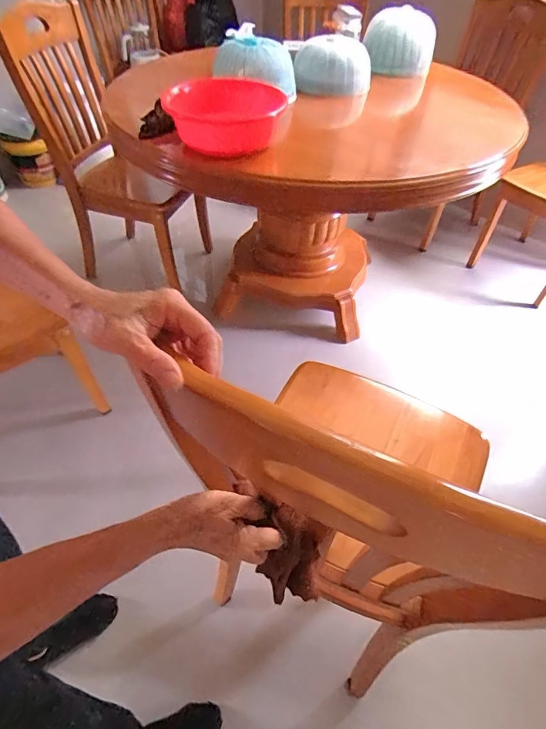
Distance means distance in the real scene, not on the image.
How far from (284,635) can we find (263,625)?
0.173 ft

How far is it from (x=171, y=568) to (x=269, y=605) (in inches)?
10.18

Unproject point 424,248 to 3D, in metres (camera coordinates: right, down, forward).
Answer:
(0.733, -0.559, 1.992)

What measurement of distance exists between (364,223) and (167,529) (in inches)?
78.85

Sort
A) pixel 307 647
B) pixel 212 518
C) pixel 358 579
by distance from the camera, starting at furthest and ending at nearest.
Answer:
1. pixel 307 647
2. pixel 358 579
3. pixel 212 518

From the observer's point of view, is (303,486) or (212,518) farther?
(212,518)

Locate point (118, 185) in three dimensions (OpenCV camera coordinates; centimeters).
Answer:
(-64.8, -74.7, 172.7)

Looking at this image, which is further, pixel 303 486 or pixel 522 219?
pixel 522 219

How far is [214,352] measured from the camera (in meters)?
0.329

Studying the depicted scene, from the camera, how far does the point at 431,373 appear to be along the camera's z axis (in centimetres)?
199.8

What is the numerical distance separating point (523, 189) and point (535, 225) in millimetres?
526

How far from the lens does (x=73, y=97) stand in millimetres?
1502

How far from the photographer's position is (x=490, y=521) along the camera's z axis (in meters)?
0.242

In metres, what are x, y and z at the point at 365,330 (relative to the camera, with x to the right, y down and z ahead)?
(0.451, -0.165, 2.019)

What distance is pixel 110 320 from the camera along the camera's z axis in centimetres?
31.3

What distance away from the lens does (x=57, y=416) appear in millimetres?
1360

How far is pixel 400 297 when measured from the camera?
6.250 ft

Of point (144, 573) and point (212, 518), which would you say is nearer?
point (212, 518)

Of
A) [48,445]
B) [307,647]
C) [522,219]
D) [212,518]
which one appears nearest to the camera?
[212,518]

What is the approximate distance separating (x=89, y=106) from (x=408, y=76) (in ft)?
3.778

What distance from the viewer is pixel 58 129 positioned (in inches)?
56.92

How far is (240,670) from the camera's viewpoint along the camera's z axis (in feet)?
2.939

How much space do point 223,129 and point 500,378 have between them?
65.36 inches
